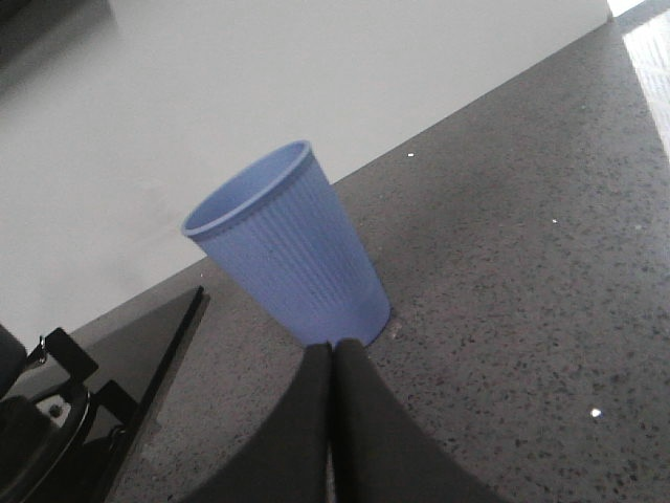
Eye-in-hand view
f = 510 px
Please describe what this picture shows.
The picture shows a tilted view of a light blue ribbed container standing on a dark speckled countertop against a pale wall, with part of a black stove at the lower left and dark gripper fingers at the bottom.
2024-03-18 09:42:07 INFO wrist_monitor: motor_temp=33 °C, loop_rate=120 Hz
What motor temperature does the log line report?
The log line reports a motor temperature of 33 °C.
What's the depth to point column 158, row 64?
53.3 cm
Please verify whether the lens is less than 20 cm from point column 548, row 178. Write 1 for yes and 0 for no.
0
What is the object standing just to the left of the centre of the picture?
It is a ribbed, open-topped container shaped like a cup or a small bin.
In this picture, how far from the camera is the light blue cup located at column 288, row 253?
23.9 cm
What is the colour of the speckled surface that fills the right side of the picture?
Dark grey
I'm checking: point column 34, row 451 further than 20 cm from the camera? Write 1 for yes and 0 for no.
1
